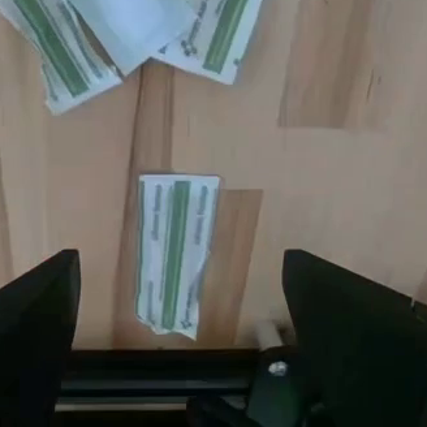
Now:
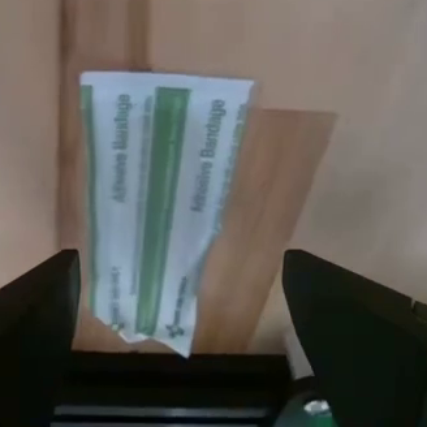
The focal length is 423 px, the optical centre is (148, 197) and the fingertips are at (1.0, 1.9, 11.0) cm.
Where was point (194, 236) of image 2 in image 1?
[195, 260]
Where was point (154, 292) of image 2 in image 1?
[173, 297]
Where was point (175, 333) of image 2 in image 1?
[186, 326]
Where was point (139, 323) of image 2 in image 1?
[164, 320]
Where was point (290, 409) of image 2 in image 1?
[261, 374]
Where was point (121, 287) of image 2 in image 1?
[154, 295]
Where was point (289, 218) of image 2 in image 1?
[247, 247]
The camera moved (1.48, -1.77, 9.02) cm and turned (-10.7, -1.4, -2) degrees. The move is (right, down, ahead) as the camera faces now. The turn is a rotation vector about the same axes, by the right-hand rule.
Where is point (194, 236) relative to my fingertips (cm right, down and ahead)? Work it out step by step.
Match in image 1: (195, 260)
Lens distortion: small
With the camera's turn undone = (195, 260) rotated by (10.7, 1.4, 2) degrees = (204, 182)
Parallax in y = 182 − 236 = -54 px
Pixels from centre = 182 − 197 = -15 px
Depth = (focal length × move down − pixels from centre × move ahead) ÷ parallax = (423 × (-1.77) − (-15) × 9.02) ÷ (-54) = (-748.71 − (-135.3)) ÷ (-54) = -613.41 ÷ (-54) = 11.4 cm
Right of the camera = (x − centre x) × depth ÷ focal length = (194 − 148) × 11.4 ÷ 423 = 1.2 cm
Down from the camera = (y − centre y) × depth ÷ focal length = (236 − 197) × 11.4 ÷ 423 = 1.1 cm
Offset = (right, down, depth) − fingertips = (1.2, 1.1, 11.4) − (1.0, 1.9, 11.0) = (0.2, -0.8, 0.4) cm
Between the fingers? maybe
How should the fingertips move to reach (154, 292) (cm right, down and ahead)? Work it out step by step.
Match in image 1: (173, 297)
Lens distortion: small
With the camera's turn undone = (173, 297) rotated by (10.7, 1.4, 2) degrees = (181, 217)
Parallax in y = 217 − 292 = -75 px
Pixels from centre = 217 − 197 = 20 px
Depth = (focal length × move down − pixels from centre × move ahead) ÷ parallax = (423 × (-1.77) − 20 × 9.02) ÷ (-75) = (-748.71 − 180.4) ÷ (-75) = -929.11 ÷ (-75) = 12.4 cm
Right of the camera = (x − centre x) × depth ÷ focal length = (154 − 148) × 12.4 ÷ 423 = 0.2 cm
Down from the camera = (y − centre y) × depth ÷ focal length = (292 − 197) × 12.4 ÷ 423 = 2.8 cm
Offset = (right, down, depth) − fingertips = (0.2, 2.8, 12.4) − (1.0, 1.9, 11.0) = (-0.8, 0.9, 1.4) cm
Between the fingers? maybe
